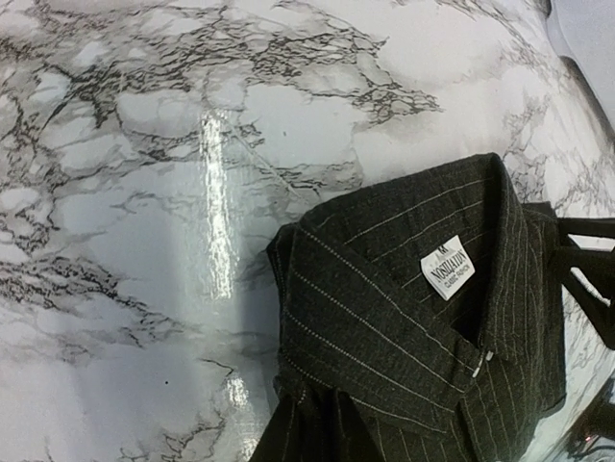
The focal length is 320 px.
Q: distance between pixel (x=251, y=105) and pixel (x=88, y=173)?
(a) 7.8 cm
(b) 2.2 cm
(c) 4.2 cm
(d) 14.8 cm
(a) 7.8 cm
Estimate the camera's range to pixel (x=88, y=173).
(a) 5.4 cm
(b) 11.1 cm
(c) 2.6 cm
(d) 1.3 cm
(b) 11.1 cm
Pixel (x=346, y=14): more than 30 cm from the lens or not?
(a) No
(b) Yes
(a) No
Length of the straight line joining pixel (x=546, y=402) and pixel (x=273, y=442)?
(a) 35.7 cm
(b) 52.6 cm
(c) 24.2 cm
(c) 24.2 cm
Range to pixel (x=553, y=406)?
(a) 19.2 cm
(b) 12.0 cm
(a) 19.2 cm
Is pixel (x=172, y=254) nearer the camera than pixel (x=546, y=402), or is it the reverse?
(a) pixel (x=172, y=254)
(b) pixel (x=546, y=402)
(a) pixel (x=172, y=254)
